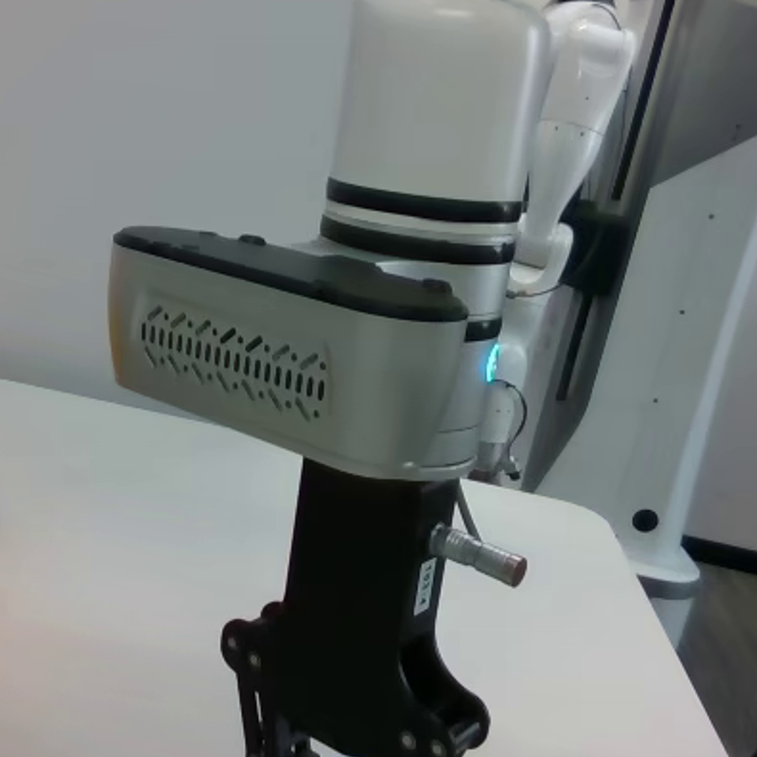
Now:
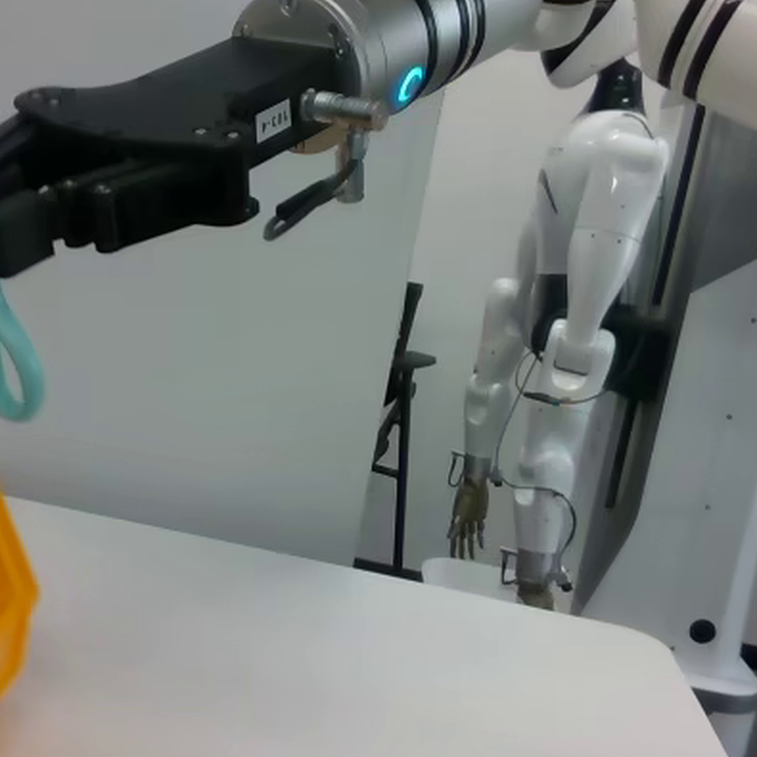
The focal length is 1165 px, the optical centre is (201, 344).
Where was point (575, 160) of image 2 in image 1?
[543, 51]
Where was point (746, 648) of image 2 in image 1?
[687, 539]
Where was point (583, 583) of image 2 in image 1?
[532, 472]
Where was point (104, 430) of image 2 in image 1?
[56, 305]
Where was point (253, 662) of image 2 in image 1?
[198, 527]
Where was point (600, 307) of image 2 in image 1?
[560, 201]
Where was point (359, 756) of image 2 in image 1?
hidden
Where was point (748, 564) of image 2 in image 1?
[692, 456]
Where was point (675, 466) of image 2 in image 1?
[627, 360]
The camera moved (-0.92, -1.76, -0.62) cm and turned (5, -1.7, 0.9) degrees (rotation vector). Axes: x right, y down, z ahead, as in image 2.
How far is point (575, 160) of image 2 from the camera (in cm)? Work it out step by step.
Match in image 1: (543, 51)
Lens distortion: small
With the camera's turn undone = (543, 51) rotated by (-5, 1.7, -0.9) degrees = (570, 149)
Shift in y = 149 - 160 = -11 px
Pixels from centre = 149 - 344 = -195 px
Depth = (focal length · move down - pixels from centre · move ahead) / shift = (1165 · (-1.76) - (-195) · (-0.62)) / (-11) = (-2050.4 - 120.9) / (-11) = -2171.3 / (-11) = 197.4 cm
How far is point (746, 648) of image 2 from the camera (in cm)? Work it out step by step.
Match in image 1: (687, 539)
Lens distortion: small
With the camera's turn undone = (687, 539) rotated by (-5, 1.7, -0.9) degrees = (742, 640)
Shift in y = 640 - 648 = -8 px, too small to triangulate
Estimated depth ≈ 281.8 cm
